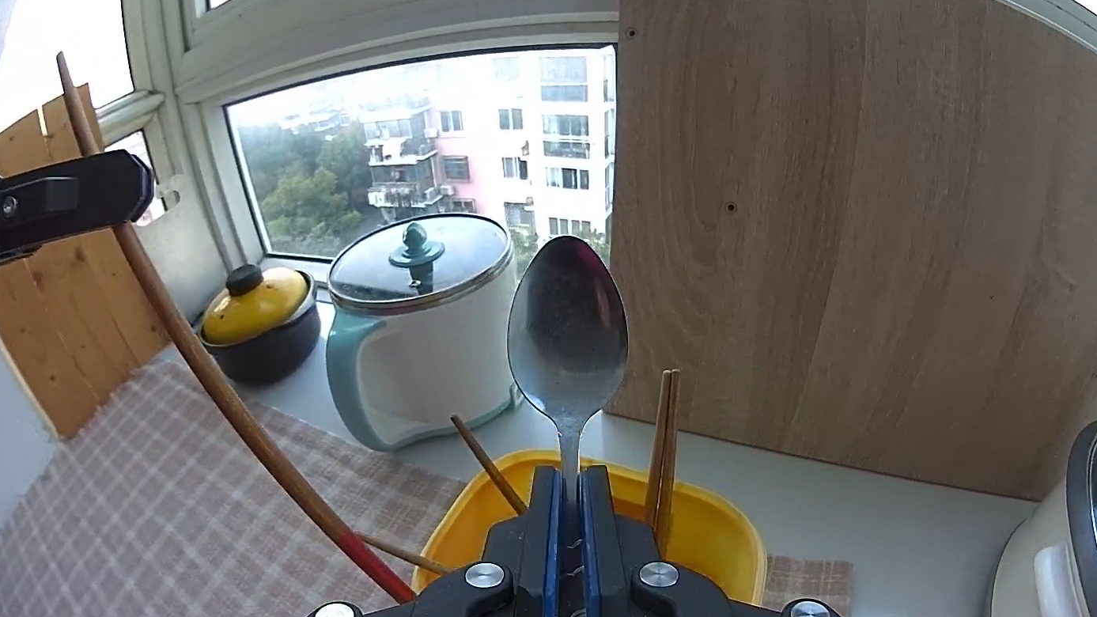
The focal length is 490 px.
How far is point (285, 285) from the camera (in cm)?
50.5
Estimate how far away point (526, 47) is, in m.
0.403
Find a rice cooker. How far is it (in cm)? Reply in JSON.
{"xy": [423, 293], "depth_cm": 35.3}
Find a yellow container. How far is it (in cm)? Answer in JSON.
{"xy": [713, 539], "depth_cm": 22.2}
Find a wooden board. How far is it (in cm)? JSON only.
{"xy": [902, 221], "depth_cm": 27.8}
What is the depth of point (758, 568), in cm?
18.1
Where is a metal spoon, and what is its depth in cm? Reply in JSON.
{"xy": [569, 325], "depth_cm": 13.3}
